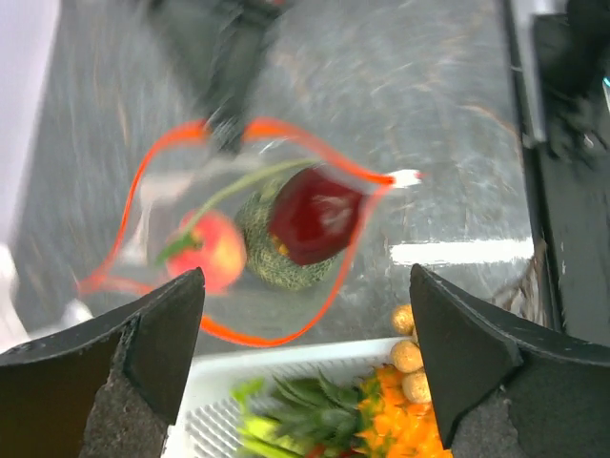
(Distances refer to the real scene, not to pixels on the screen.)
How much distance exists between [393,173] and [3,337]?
16.15 inches

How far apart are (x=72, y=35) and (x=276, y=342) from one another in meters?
0.61

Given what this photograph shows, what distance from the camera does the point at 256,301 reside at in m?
0.46

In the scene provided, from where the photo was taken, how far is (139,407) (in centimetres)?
9.4

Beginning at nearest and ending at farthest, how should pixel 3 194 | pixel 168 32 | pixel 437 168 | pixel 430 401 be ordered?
pixel 168 32, pixel 430 401, pixel 437 168, pixel 3 194

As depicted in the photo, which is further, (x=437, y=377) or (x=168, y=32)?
(x=168, y=32)

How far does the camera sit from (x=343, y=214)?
278 mm

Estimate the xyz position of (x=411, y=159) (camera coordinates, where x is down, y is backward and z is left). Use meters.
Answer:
(-0.089, -0.470, -0.127)

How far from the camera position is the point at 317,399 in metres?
0.36

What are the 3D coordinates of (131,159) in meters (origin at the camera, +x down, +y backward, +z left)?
(-0.103, -0.544, 0.262)

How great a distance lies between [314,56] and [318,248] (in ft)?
1.17

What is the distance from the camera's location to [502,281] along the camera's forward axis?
0.42 metres

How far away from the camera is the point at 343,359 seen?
332 mm

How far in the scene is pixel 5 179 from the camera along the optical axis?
1.803 feet

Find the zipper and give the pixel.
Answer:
[287, 129]

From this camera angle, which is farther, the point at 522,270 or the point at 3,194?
the point at 3,194

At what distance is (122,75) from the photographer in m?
0.58

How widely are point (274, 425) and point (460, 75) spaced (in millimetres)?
481
